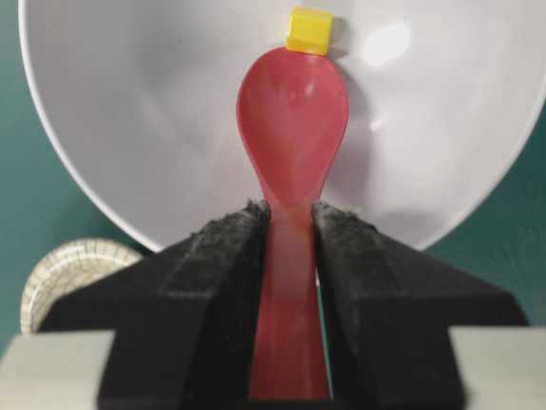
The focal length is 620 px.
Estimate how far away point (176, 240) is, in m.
0.188
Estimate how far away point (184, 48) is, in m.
0.221
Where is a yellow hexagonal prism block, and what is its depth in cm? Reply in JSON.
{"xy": [310, 31], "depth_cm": 20.9}
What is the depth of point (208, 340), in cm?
8.4
